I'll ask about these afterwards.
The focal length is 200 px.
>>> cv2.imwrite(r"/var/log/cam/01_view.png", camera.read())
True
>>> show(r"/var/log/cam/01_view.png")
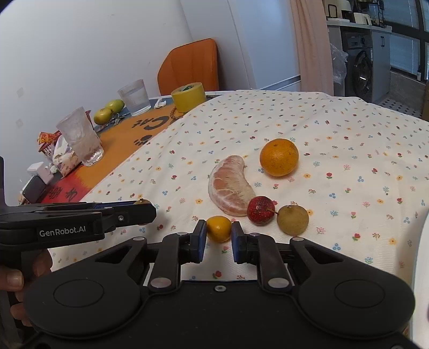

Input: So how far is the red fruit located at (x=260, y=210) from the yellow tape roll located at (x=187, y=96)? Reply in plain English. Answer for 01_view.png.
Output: About 36 centimeters.
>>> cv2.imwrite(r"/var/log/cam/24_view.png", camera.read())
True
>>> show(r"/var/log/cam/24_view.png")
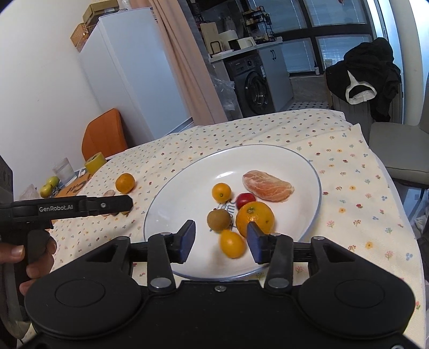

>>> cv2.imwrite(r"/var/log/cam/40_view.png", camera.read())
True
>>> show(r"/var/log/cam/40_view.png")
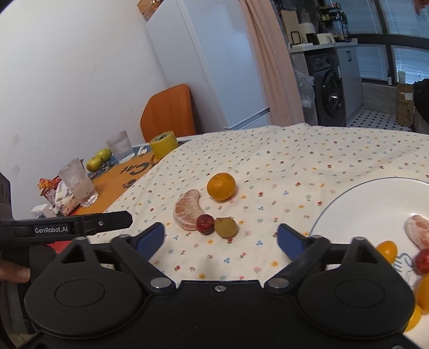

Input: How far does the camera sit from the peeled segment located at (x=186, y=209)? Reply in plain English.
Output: Maybe 29 centimeters.
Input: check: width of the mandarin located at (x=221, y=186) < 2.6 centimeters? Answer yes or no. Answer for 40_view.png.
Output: no
